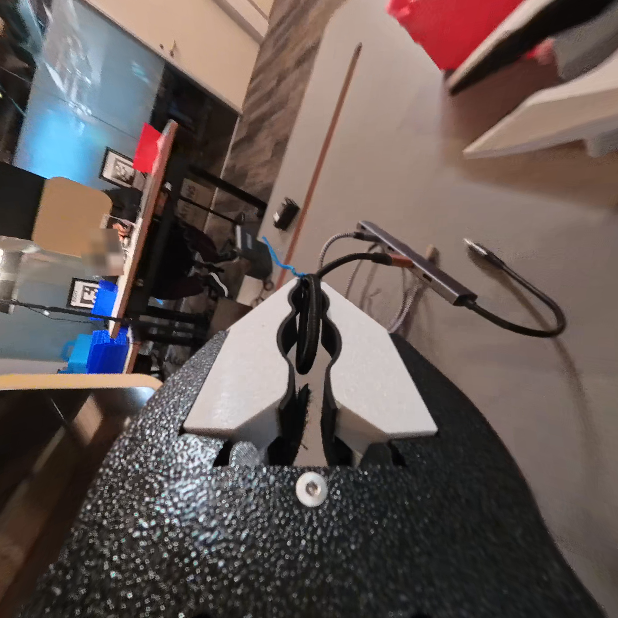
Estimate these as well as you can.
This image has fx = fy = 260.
Q: Could you estimate how far the grey hub @ (431, 274) is from the camera?
A: 7.0 in
Q: Any idea how far the grey hub @ (431, 274) is from point (567, 463)?
A: 6.3 in
Q: quick check: point (44, 316) or point (567, 463) closer to cam?
A: Point (567, 463)
Q: At what distance from the camera does point (359, 379) appear?
A: 3.0 in
